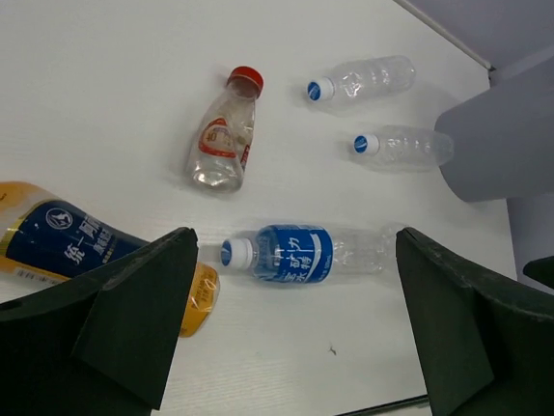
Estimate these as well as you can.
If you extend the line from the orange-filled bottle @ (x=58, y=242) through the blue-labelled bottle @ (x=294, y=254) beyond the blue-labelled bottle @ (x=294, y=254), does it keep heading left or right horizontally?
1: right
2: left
1
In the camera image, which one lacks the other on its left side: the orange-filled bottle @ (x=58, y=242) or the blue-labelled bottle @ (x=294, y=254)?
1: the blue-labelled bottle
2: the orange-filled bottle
2
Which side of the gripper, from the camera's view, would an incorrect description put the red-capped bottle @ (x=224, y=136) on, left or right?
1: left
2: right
2
